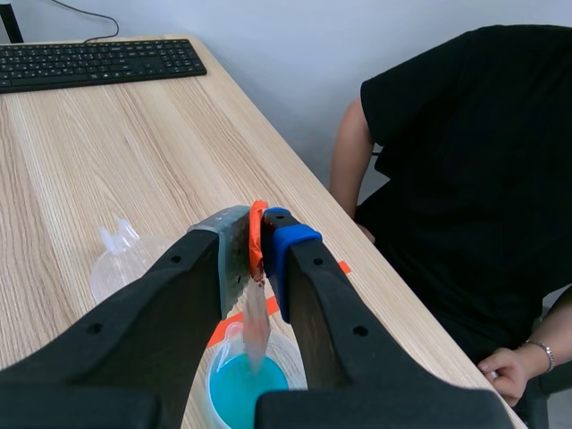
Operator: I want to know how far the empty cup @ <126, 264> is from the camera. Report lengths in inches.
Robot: Approximately 14.5 in.
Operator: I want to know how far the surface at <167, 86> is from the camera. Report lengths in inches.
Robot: Approximately 26.3 in.
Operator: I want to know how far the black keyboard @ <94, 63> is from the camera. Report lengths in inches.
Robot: Approximately 24.9 in.
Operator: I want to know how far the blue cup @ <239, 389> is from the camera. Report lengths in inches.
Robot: Approximately 14.1 in.
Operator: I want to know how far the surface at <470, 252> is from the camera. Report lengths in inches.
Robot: Approximately 24.1 in.
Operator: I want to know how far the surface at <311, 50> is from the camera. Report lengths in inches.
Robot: Approximately 31.1 in.
